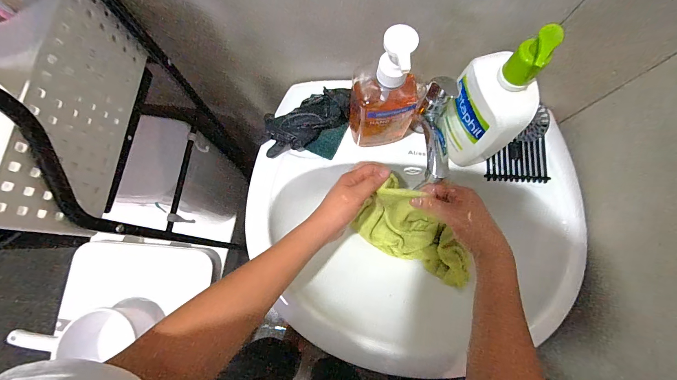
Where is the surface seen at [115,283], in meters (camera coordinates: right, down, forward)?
(-0.630, 0.264, 0.828)

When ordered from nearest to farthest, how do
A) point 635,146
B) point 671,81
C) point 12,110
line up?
point 12,110, point 671,81, point 635,146

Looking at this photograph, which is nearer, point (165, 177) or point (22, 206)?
point (22, 206)

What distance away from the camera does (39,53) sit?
0.850 feet

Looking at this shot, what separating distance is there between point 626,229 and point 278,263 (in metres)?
0.445

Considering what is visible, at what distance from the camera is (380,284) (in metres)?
0.472

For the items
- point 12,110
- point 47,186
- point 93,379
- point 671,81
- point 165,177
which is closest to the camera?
point 93,379

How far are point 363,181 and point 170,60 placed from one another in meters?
0.328

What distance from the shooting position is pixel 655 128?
1.164 ft

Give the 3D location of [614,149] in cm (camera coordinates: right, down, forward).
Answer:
(38.3, -5.6, 40.6)

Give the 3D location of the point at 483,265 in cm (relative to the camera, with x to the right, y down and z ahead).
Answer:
(17.2, 9.0, 34.8)

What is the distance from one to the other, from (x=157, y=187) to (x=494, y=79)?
595 millimetres

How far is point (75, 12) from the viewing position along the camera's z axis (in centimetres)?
29.2

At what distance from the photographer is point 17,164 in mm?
246

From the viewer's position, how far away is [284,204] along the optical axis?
42.7 centimetres

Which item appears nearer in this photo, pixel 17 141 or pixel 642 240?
pixel 17 141

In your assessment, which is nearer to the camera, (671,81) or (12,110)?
(12,110)

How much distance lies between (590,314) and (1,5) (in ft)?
2.578

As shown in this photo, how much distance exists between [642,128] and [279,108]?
1.629 feet

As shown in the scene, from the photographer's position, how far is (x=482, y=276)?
0.345 meters

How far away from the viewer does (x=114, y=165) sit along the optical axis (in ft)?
1.167

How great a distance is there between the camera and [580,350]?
43.7cm

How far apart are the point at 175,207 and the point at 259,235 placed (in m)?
0.169
